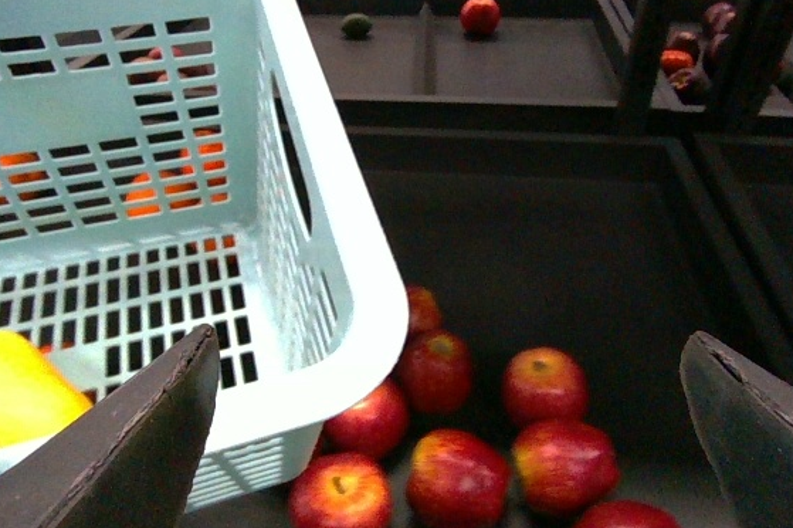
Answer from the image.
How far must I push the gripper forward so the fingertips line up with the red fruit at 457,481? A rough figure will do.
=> Something like 184 millimetres.
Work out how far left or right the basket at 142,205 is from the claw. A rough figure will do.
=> It comes to 193 millimetres to the left.
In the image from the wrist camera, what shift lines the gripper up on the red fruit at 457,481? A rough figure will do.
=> I'd say 31 millimetres to the right and 297 millimetres down.
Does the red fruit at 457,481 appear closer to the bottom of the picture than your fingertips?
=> Yes.
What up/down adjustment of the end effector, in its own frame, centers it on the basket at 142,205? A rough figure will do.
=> The TCP, moving up or down in the gripper's frame to center on the basket at 142,205, needs to go 119 millimetres down.
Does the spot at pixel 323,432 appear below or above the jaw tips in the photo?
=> In the photo, the spot at pixel 323,432 is below the jaw tips.
